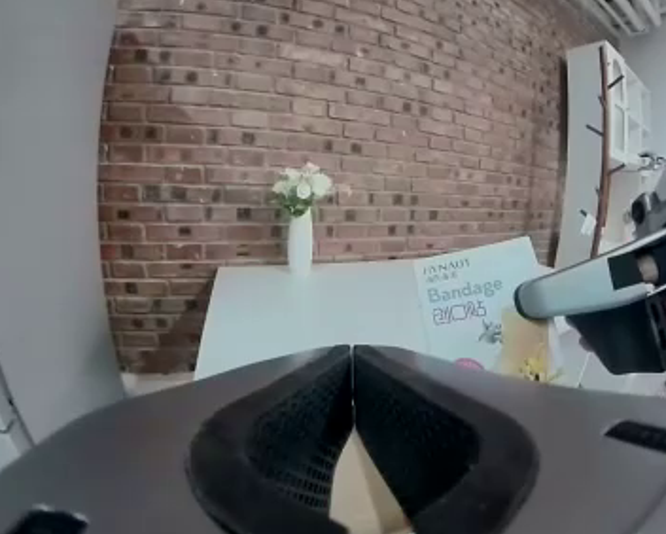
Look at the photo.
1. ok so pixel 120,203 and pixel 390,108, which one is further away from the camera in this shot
Probably pixel 390,108.
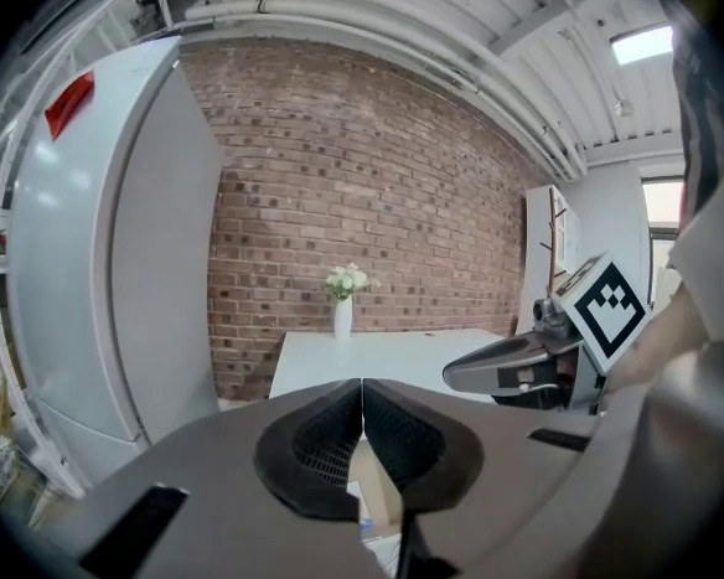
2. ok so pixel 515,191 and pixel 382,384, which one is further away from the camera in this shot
Probably pixel 515,191.
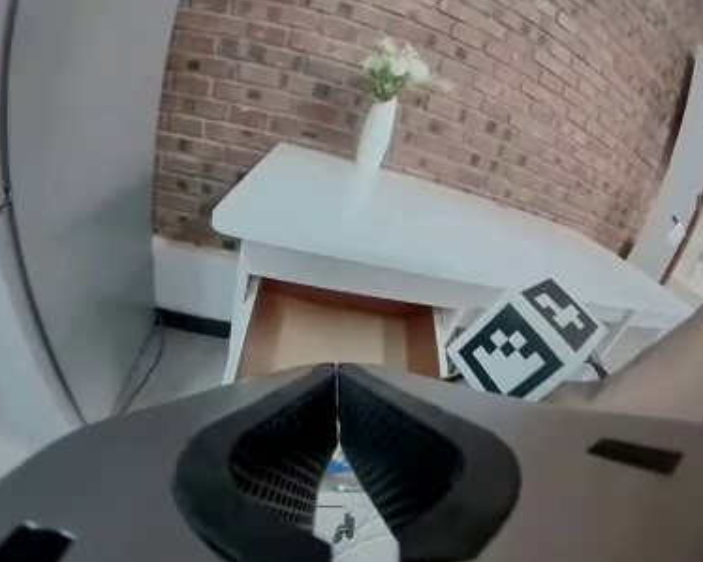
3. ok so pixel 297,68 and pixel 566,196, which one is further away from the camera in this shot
Probably pixel 566,196.
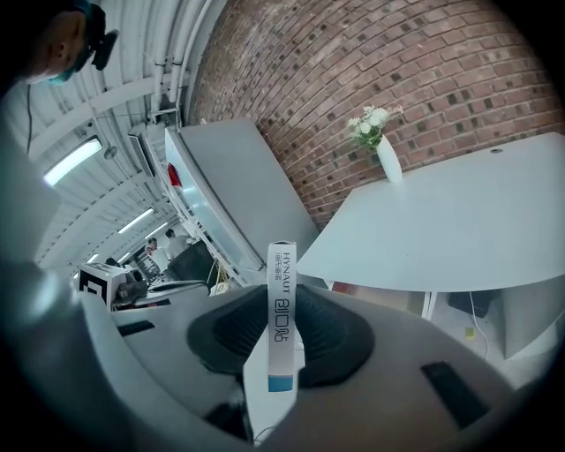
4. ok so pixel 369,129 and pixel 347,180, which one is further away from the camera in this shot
Probably pixel 347,180.
